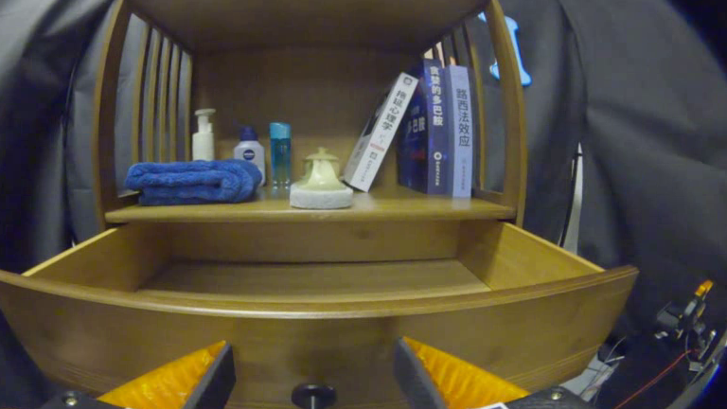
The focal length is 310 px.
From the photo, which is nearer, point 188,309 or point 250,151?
point 188,309

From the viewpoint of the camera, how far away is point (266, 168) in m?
0.628

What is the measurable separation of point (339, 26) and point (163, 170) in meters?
0.446

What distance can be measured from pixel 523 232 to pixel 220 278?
1.370 ft

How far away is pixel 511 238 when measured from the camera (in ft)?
1.200

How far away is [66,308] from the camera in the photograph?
0.347ft

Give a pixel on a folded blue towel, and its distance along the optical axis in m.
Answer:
[193, 181], 0.349 m

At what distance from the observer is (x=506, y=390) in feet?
0.287

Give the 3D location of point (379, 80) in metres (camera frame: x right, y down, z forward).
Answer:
(0.045, -0.330, 0.665)

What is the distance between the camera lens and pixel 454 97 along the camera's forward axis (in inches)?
18.31

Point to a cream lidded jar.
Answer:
(321,181)

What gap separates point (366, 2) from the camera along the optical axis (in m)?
0.411

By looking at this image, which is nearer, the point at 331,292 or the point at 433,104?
the point at 331,292

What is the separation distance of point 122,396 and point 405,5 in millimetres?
606

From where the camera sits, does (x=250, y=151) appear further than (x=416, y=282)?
Yes

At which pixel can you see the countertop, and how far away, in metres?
(422, 205), 0.393 metres

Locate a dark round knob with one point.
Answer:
(314, 399)

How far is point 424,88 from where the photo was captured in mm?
491

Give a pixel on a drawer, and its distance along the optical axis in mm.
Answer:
(309,321), 130 mm

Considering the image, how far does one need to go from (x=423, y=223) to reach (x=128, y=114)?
75.5cm

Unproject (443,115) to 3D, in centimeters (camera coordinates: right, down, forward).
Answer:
(13.7, -17.2, 49.0)

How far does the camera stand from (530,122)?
2.603 ft
